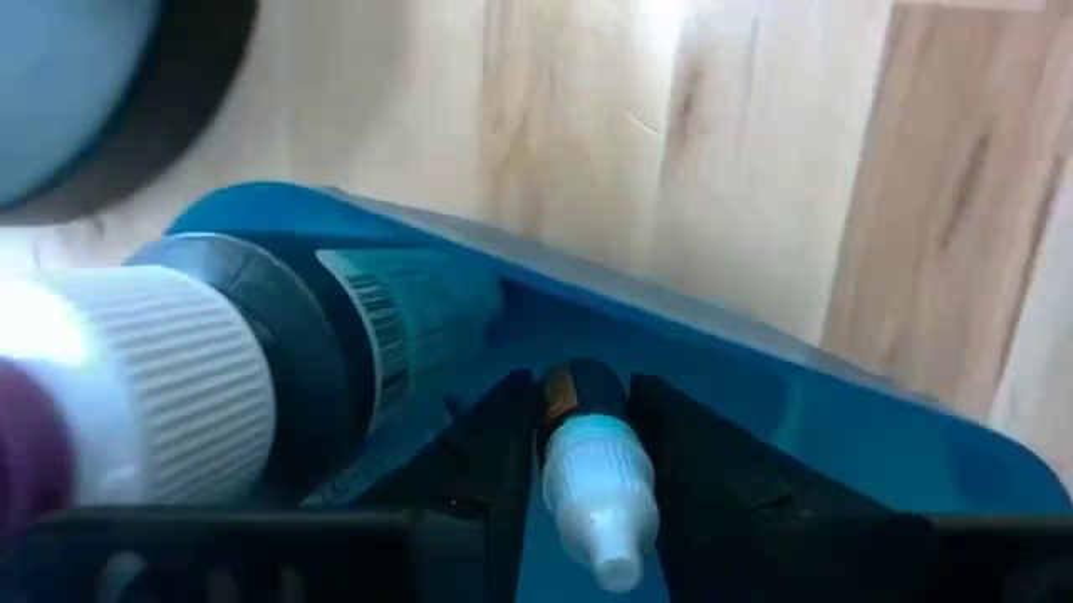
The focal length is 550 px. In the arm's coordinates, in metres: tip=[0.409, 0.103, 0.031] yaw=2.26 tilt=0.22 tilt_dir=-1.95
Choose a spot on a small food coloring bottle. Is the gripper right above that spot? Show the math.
Small food coloring bottle: pixel (590, 478)
Spot straight below the gripper: (590, 401)
Gap right in the picture ≈ 0.001 m
Gap up in the picture ≈ 0.002 m
Picture right, in the arm's axes = (cos(yaw), sin(yaw)) = (cos(2.26), sin(2.26)) = (-0.636, 0.772)
Picture up, in the arm's axes = (-sin(yaw), cos(yaw)) = (-0.772, -0.636)
Move = gap right * picture right + gap up * picture up = 0.001 * (-0.636, 0.772) + 0.002 * (-0.772, -0.636) = (-0.002, -0.001) m
New position = tip + move = (0.409, 0.103) + (-0.002, -0.001) = (0.407, 0.102) m
Distance to move = sqrt((-0.002)^2 + (-0.001)^2) = 0.002 m
Lined up (within 0.02 m)? 0.002 < 0.02, so yes
